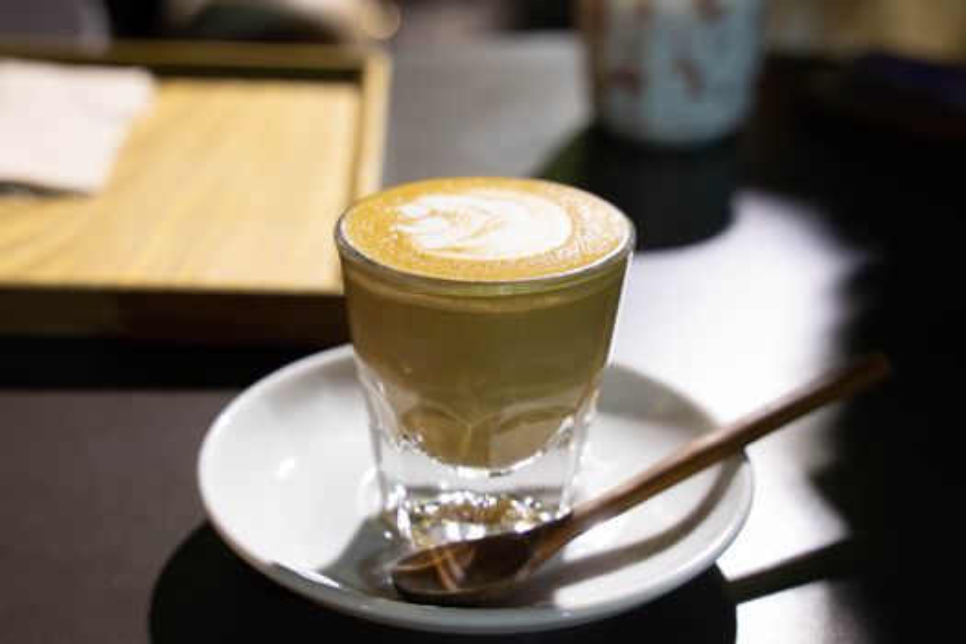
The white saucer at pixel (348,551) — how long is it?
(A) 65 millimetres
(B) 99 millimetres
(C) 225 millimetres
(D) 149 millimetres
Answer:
D
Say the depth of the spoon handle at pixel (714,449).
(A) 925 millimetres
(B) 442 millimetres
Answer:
B
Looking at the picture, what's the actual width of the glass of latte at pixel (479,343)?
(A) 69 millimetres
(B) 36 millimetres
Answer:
A
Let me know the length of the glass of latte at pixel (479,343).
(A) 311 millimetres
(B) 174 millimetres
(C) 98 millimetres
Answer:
C
